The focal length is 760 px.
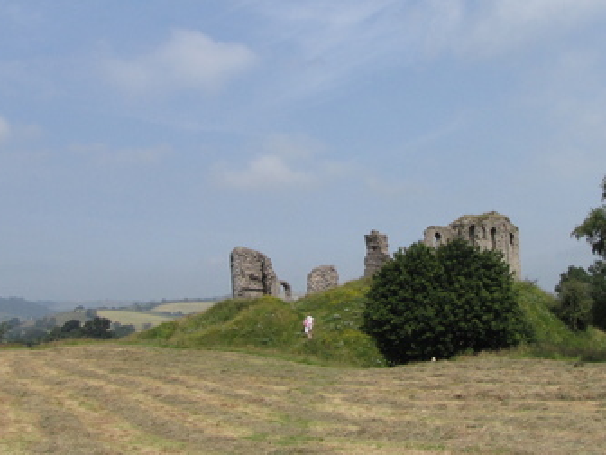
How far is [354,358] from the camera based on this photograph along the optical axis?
28.9 metres

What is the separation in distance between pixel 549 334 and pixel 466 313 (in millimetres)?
10207

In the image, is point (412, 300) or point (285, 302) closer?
point (412, 300)

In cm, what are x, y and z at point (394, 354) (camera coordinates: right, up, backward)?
(330, -457, -2723)

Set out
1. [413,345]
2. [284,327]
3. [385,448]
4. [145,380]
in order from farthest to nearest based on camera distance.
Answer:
[284,327], [413,345], [145,380], [385,448]

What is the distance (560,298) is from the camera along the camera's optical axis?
41051 millimetres

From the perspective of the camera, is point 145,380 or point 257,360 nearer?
point 145,380

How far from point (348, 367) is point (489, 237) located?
795 inches

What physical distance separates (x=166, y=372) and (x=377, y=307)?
824cm

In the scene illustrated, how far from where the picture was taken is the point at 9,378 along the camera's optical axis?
2389 cm

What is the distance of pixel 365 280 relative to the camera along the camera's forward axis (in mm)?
39980

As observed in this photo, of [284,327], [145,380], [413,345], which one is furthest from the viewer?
[284,327]

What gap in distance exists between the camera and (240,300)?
39777 mm

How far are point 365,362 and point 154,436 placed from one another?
634 inches

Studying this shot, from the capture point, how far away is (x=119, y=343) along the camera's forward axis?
37.2 m

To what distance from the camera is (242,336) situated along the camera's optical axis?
3357 cm

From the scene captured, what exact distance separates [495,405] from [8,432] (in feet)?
29.6

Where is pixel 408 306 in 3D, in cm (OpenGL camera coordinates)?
(376, -279, -2674)

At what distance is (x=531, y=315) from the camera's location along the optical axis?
35423 millimetres

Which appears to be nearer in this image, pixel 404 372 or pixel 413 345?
pixel 404 372

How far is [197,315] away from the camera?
4060 centimetres

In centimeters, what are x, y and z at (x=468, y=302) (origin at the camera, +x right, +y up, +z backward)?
(577, -262, -2611)

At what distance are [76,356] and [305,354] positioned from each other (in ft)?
30.3
